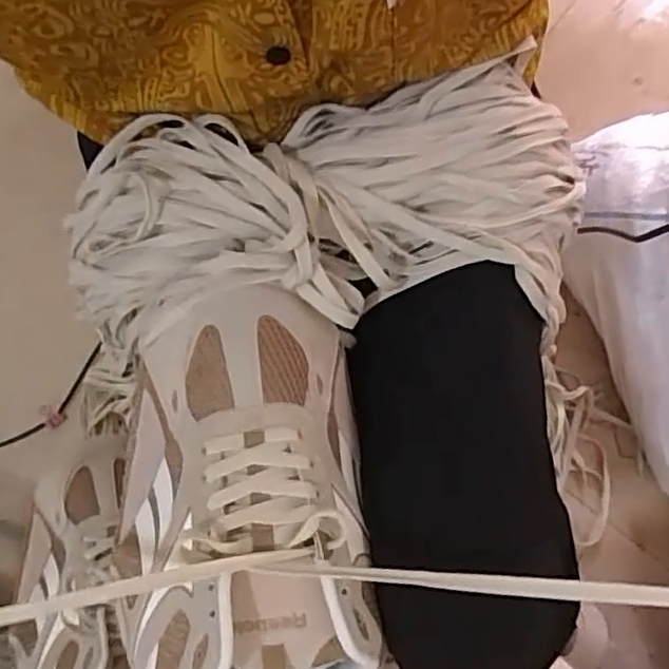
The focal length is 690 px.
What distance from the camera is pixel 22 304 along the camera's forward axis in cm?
88.9

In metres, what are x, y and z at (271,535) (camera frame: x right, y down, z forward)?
(-0.032, 0.102, 0.349)

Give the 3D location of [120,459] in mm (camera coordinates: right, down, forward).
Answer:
(-196, 115, 630)

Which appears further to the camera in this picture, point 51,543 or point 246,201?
point 51,543

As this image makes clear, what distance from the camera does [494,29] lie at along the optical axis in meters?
0.373

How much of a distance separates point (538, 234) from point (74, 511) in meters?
0.461

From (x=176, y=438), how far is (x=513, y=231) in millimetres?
220

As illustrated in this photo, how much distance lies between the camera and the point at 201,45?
0.348 meters

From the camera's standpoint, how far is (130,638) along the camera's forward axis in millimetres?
372

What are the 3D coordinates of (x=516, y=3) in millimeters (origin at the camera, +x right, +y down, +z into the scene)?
(97, -175, 364)

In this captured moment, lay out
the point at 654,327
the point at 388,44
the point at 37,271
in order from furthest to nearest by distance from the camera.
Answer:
1. the point at 37,271
2. the point at 654,327
3. the point at 388,44

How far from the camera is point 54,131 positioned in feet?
3.114

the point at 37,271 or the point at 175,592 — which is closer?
the point at 175,592

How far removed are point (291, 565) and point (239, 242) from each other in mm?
178

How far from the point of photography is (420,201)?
390mm

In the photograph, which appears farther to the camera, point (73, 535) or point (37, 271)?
point (37, 271)

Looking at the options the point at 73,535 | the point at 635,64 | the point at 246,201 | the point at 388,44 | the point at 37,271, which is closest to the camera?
the point at 388,44

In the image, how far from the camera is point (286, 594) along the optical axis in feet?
1.132

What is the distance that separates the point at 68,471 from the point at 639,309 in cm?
56.9

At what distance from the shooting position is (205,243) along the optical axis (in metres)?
0.385

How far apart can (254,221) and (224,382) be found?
9.0 cm

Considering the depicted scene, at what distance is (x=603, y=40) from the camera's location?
2.775 feet

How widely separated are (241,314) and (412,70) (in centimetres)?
15.5
